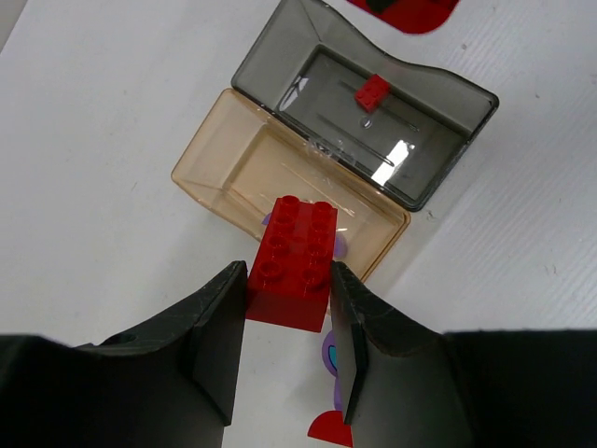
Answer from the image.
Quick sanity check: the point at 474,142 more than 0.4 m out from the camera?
No
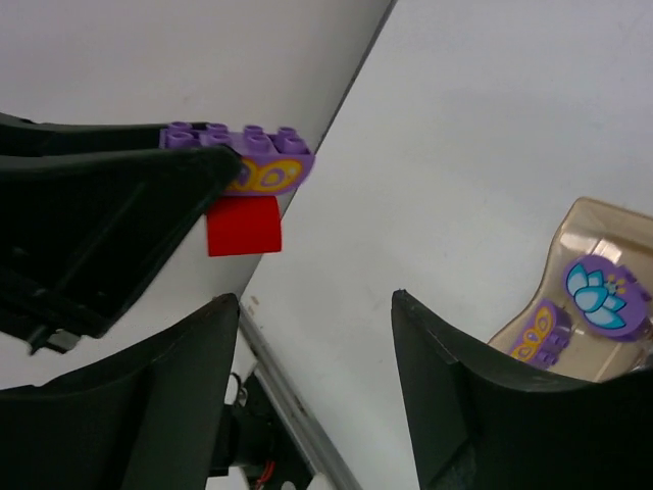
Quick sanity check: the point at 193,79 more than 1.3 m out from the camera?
No
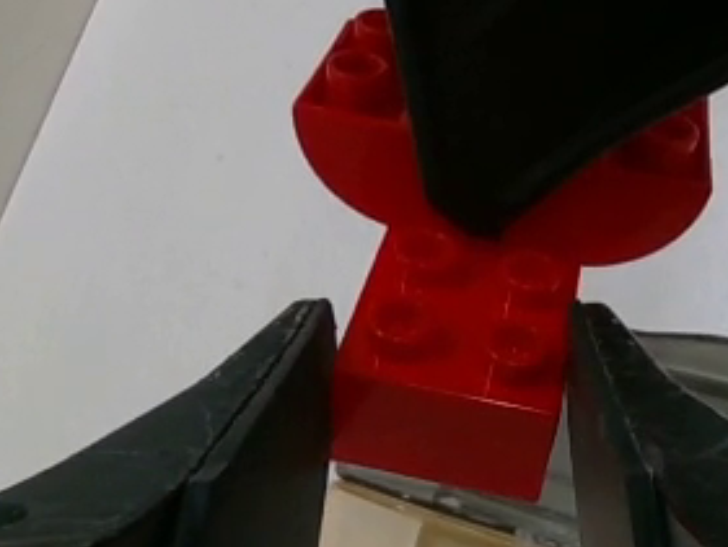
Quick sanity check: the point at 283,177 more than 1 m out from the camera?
No
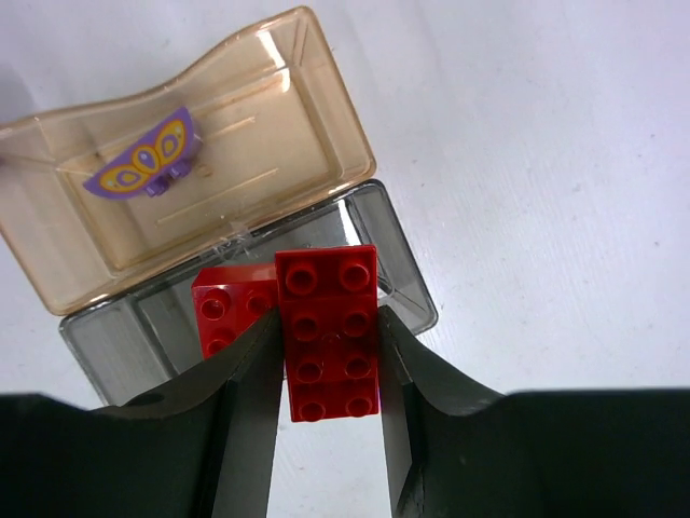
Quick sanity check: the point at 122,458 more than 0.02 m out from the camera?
Yes
